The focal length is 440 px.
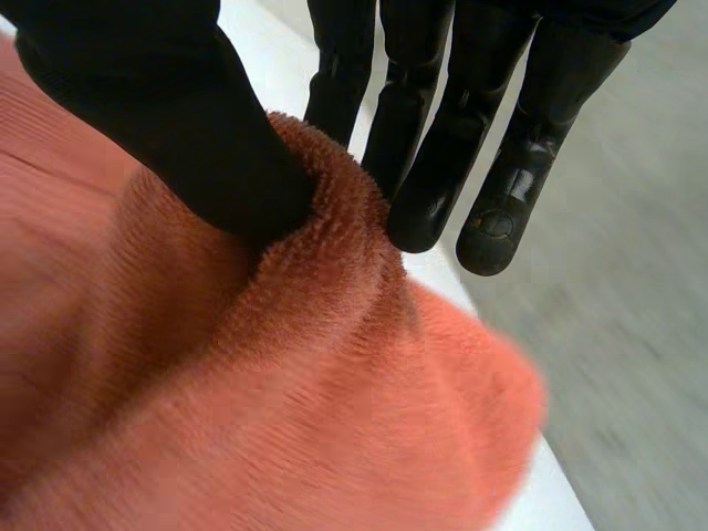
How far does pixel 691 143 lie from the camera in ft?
1.737

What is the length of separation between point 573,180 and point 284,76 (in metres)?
0.421

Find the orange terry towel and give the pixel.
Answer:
(276, 420)

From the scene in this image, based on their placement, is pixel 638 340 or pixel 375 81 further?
pixel 375 81

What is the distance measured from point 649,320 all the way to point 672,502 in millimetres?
208

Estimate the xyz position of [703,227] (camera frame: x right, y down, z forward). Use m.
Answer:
(0.420, -0.041, 0.513)

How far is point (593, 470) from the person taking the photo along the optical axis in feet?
1.784

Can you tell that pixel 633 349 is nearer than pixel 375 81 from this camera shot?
Yes

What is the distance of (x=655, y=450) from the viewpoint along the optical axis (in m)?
0.511

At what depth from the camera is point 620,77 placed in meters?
0.585

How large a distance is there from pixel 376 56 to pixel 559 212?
0.458 meters

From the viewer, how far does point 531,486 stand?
0.460 meters

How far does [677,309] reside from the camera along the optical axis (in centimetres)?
51.7

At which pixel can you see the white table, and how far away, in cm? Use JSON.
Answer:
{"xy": [264, 50], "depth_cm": 58.0}

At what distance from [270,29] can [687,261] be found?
642 millimetres

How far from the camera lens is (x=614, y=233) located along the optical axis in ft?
1.856

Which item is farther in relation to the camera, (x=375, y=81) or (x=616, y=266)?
(x=375, y=81)

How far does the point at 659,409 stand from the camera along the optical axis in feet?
1.685

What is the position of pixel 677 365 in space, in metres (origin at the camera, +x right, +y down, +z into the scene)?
(0.387, 0.123, 0.510)
